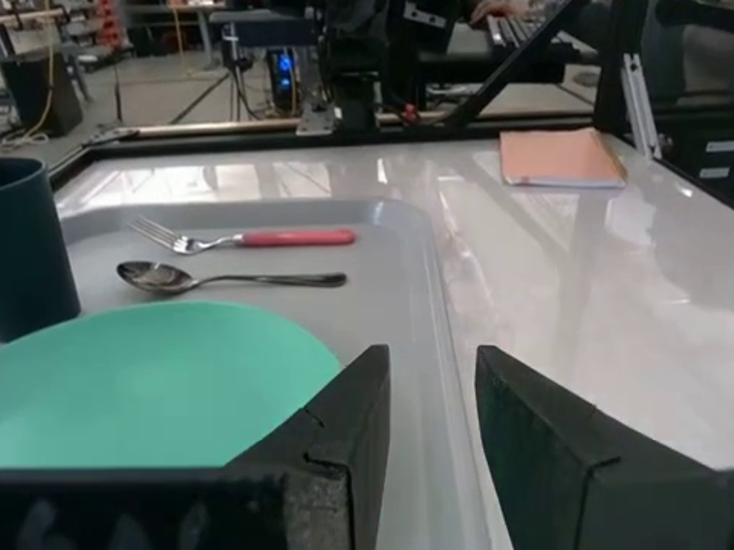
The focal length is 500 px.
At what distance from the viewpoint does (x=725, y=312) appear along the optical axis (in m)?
0.32

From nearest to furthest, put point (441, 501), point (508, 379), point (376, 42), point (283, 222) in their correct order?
1. point (508, 379)
2. point (441, 501)
3. point (283, 222)
4. point (376, 42)

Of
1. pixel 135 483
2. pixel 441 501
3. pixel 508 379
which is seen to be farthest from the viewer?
pixel 441 501

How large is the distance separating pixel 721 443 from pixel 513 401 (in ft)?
0.72

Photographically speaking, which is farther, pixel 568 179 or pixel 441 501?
pixel 568 179

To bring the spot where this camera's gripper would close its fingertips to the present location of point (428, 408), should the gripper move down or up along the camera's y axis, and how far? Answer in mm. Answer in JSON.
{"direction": "down", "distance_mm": 49}

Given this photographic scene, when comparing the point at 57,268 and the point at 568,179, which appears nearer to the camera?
the point at 57,268

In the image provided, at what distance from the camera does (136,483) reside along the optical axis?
36 millimetres

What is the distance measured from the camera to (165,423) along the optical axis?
0.26 meters

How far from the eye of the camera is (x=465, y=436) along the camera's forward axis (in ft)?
0.77

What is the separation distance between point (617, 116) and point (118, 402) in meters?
0.69

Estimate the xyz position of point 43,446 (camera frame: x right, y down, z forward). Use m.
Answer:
(-0.158, 0.084, 0.247)

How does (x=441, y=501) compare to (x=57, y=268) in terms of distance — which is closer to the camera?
(x=441, y=501)

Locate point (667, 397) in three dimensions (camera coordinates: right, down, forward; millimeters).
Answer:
(162, 67, 258)

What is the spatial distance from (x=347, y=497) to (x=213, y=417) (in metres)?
0.22

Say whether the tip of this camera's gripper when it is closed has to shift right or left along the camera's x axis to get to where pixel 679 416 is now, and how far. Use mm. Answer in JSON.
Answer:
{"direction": "right", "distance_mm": 147}

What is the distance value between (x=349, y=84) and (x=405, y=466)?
1.851 feet

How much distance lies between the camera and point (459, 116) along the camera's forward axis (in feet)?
2.20

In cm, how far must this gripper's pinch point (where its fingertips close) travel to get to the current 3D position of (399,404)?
16.0

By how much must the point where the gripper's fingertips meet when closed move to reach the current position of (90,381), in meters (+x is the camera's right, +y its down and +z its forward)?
(-0.167, 0.038, 0.168)

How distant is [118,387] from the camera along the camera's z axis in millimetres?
276

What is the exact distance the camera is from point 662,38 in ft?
2.25

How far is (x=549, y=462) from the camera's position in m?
0.07

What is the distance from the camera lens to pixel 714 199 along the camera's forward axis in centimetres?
47.4

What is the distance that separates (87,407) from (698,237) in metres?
0.47

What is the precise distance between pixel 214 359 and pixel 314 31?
510 mm

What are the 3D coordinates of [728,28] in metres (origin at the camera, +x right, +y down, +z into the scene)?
(0.505, -0.345, 0.667)
